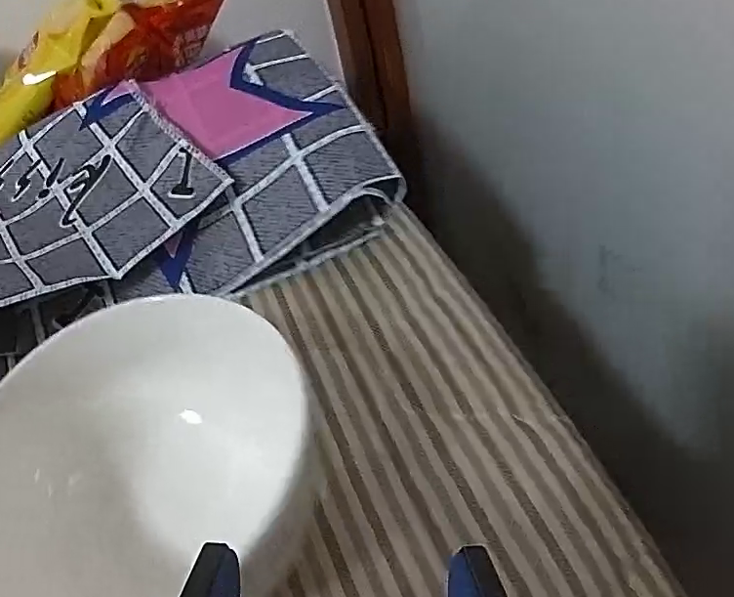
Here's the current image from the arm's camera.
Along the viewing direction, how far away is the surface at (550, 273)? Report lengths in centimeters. 44.1
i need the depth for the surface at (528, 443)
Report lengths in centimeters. 20.6
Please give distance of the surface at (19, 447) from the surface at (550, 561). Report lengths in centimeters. 18.3
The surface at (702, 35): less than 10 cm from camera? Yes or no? No
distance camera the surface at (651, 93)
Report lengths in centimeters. 26.5
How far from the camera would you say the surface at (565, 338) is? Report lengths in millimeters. 452
